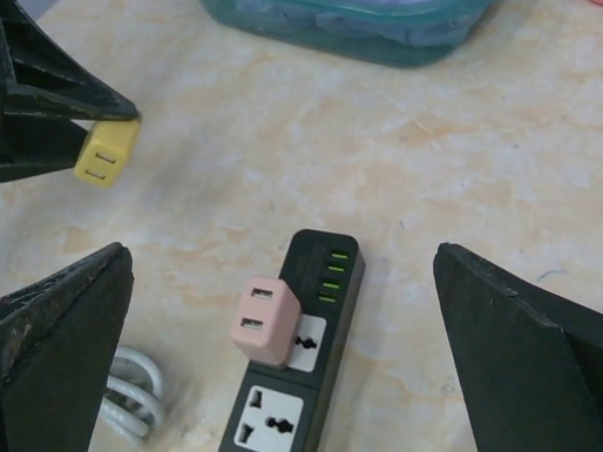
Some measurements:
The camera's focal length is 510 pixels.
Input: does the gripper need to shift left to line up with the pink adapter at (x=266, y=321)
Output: Yes
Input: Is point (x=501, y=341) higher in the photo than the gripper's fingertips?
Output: No
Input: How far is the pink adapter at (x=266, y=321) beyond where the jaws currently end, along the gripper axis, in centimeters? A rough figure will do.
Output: 4
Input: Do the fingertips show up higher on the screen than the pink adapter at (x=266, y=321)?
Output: Yes
